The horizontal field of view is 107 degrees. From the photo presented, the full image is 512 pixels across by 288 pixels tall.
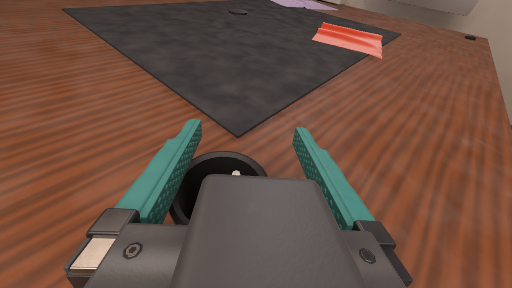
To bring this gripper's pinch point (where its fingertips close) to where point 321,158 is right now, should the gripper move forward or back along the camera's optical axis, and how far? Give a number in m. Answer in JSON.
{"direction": "back", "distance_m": 0.045}

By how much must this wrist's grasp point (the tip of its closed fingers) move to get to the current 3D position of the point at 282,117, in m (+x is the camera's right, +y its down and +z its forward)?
(0.045, -0.028, 0.108)

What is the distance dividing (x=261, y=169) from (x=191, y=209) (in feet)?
0.227

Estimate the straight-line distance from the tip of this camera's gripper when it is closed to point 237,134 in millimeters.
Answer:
67

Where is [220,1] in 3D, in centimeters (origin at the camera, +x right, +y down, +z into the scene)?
(-15.3, -61.5, 82.6)

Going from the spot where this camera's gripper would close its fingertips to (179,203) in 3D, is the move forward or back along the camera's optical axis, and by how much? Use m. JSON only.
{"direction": "back", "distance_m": 0.048}

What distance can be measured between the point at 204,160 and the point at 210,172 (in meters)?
0.016

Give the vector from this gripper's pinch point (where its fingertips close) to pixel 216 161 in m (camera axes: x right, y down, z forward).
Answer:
(-0.024, 0.024, -0.022)

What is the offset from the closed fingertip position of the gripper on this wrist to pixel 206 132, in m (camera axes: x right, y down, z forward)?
(-0.055, -0.004, 0.069)

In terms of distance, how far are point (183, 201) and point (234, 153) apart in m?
0.049

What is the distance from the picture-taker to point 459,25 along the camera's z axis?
1.739 m

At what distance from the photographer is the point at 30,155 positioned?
0.187 meters

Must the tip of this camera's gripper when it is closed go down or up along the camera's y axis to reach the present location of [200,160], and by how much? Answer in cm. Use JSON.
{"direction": "down", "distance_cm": 2.2}

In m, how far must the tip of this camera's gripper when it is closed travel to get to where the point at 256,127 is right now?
0.087

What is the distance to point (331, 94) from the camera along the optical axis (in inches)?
13.48

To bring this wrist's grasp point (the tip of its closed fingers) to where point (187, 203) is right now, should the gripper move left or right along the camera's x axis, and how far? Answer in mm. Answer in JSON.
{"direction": "left", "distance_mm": 45}

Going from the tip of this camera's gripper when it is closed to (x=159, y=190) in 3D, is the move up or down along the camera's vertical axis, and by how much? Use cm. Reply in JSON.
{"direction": "down", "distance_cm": 3.1}

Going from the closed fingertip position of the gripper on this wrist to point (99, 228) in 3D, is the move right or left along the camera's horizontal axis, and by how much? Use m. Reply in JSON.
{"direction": "left", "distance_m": 0.046}

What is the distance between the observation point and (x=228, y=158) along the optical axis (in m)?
0.145

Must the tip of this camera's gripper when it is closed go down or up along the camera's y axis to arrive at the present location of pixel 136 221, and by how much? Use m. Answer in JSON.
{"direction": "down", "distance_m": 0.039}
